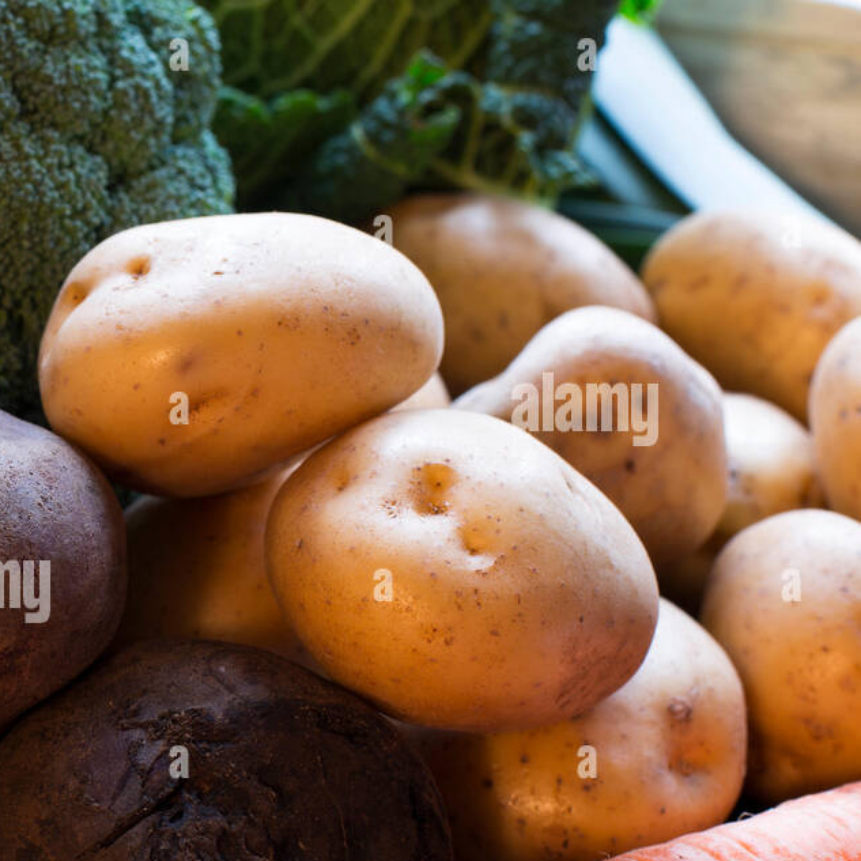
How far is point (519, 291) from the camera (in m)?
0.75
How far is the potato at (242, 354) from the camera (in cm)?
61.0
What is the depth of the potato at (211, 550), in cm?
64.3
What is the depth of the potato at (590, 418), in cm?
65.0
